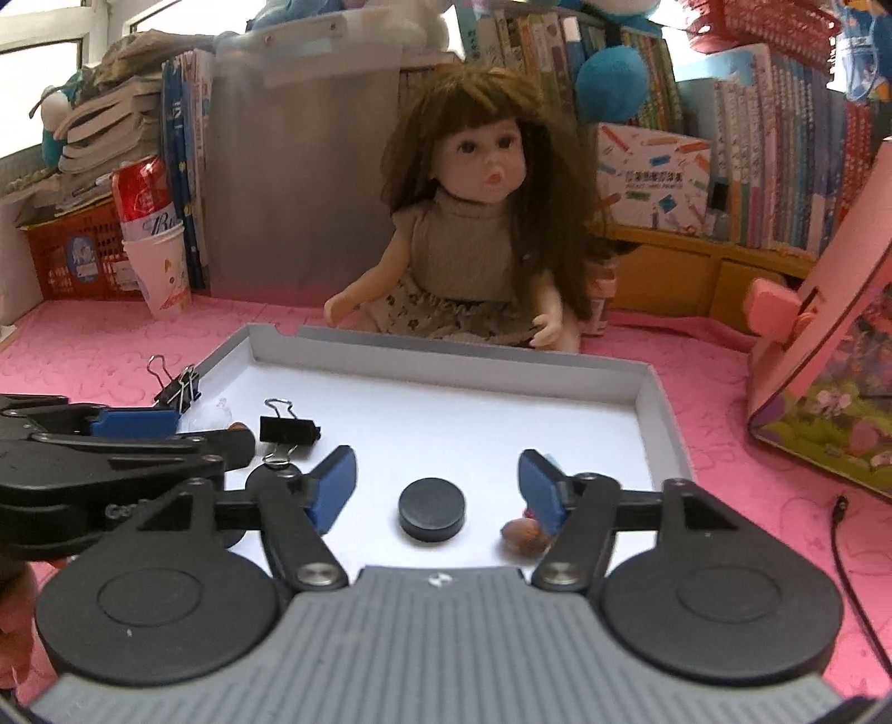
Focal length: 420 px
(1) In this image, is the round black puck at 432,504 narrower than 10 mm?
(1) No
(2) Yes
Solution: (1)
(2) What is the true 3D distance from the black binder clip at 181,390 to the white tray at 422,408?
(1) 75 mm
(2) 744 mm
(3) 346 mm
(4) 161 mm
Solution: (4)
